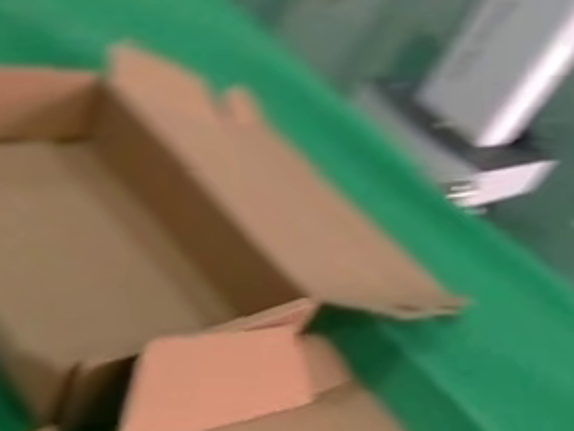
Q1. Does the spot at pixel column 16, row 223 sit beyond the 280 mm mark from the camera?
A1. yes

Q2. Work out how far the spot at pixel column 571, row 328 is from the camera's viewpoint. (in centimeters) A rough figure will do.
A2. It's roughly 70 cm from the lens.

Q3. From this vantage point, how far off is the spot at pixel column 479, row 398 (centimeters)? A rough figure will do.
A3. That's 55 cm.

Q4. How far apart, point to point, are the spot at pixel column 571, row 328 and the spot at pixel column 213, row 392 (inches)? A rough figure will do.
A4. 16 in

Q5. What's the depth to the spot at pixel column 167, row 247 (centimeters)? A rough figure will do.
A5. Its depth is about 54 cm.

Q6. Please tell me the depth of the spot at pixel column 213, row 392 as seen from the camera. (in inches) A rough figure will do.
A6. The depth is 16 in.

